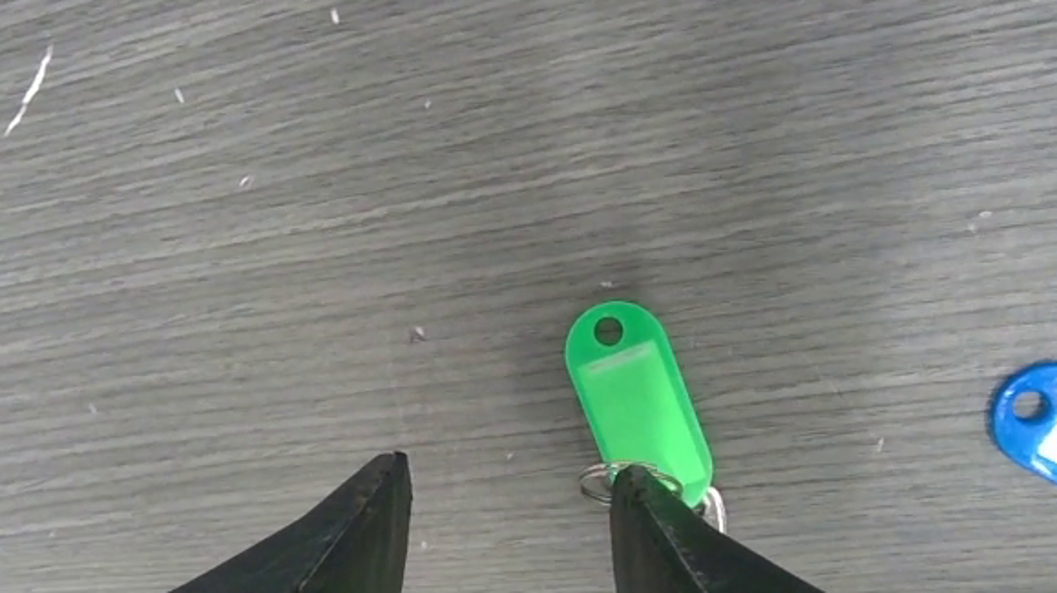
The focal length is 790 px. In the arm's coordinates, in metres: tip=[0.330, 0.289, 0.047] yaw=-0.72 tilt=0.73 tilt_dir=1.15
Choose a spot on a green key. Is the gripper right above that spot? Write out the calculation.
Green key: at (621, 364)
Spot straight below the gripper: (547, 440)
Gap right in the picture ≈ 0.017 m
Gap up in the picture ≈ 0.019 m
Picture right, in the arm's axes = (cos(yaw), sin(yaw)) = (cos(-0.72), sin(-0.72)) = (0.752, -0.659)
Picture up, in the arm's axes = (-sin(yaw), cos(yaw)) = (0.659, 0.752)
Move = gap right × picture right + gap up × picture up = 0.017 × (0.752, -0.659) + 0.019 × (0.659, 0.752) = (0.025, 0.003) m
New position = tip + move = (0.330, 0.289) + (0.025, 0.003) = (0.355, 0.292) m
Distance to move = √(0.025² + 0.003²) = 0.025 m
Lined up (within 0.02 m)? 0.025 ≥ 0.02, so no
